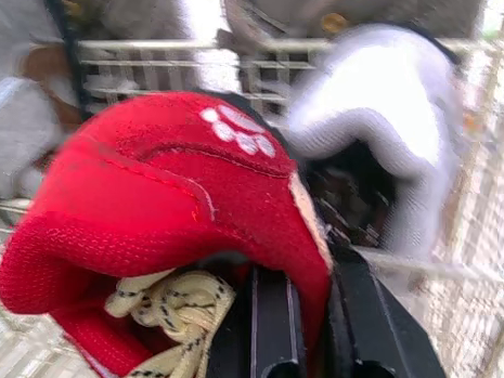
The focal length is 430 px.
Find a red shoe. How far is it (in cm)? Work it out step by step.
Pixel: (173, 180)
Endpoints: (2, 260), (312, 210)
Span in pixels = sqrt((312 - 2)^2 + (260 - 210)^2) = 314 px
True span ≈ 6.0 cm
Distance = focal length * true span / span in pixels = 430 * 6.0 / 314 = 8.2 cm
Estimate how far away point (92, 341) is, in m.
0.095
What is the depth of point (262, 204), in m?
0.080
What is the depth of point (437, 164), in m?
0.109
